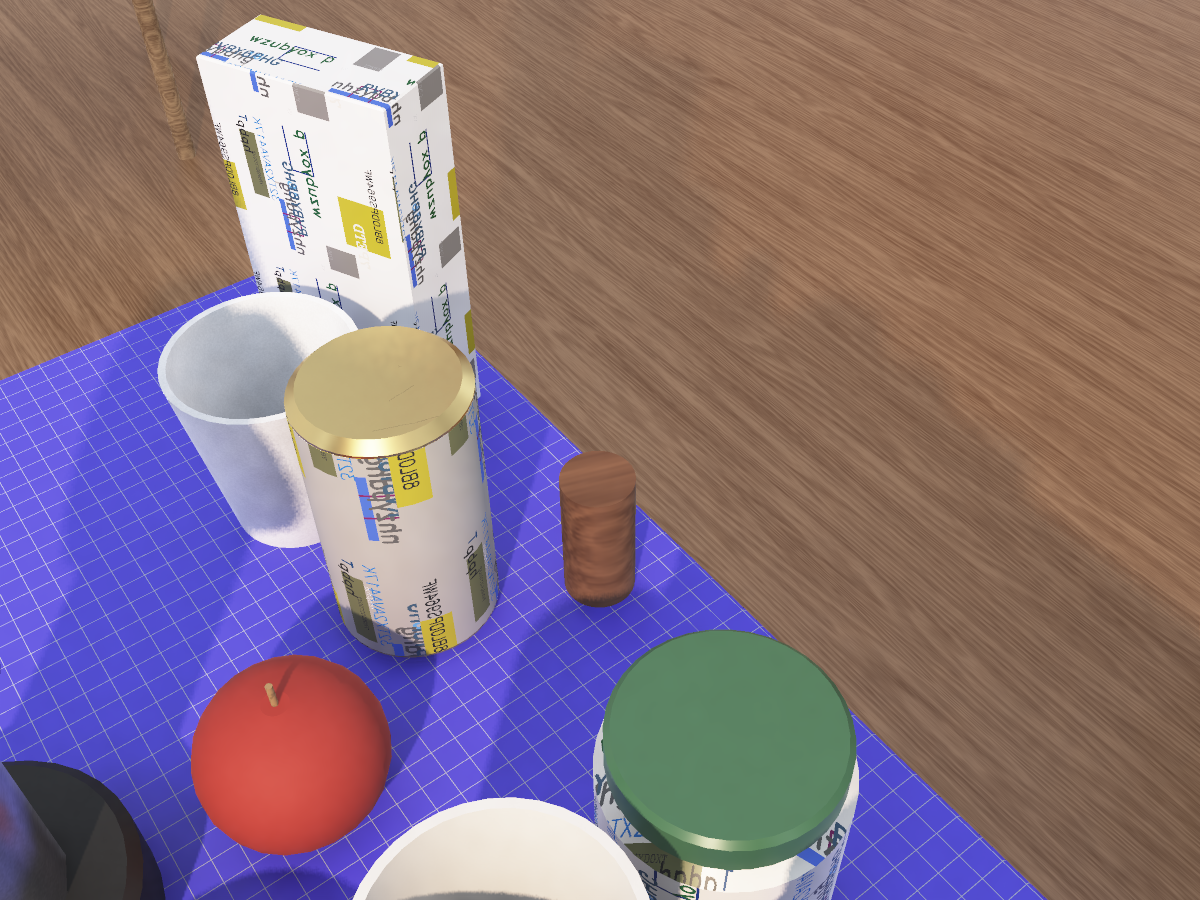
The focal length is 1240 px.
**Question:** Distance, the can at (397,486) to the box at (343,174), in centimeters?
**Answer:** 13.9 cm

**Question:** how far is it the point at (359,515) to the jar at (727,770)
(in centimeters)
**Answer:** 16.0 cm

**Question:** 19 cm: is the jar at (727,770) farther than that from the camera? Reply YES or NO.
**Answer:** YES

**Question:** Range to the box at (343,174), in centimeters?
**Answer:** 48.3 cm

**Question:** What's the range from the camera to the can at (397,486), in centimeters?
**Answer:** 41.9 cm

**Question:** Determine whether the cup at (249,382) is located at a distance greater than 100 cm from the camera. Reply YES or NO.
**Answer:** NO

